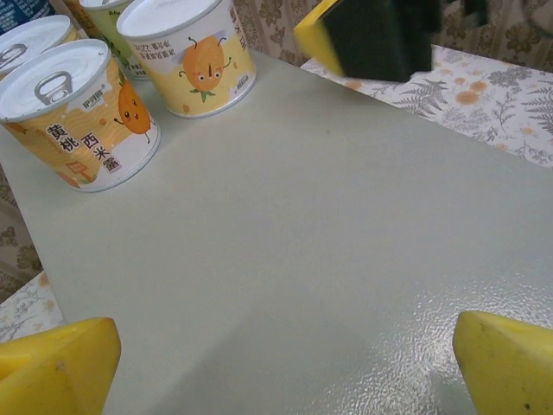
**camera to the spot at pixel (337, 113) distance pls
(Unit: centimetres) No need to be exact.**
Somewhere near 20 cm.

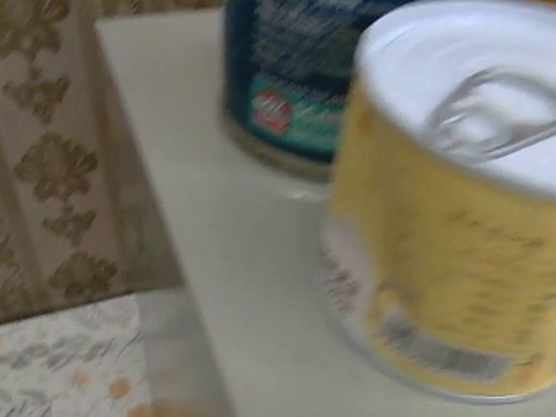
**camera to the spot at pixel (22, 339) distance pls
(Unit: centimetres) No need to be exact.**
Somewhere near 53 cm.

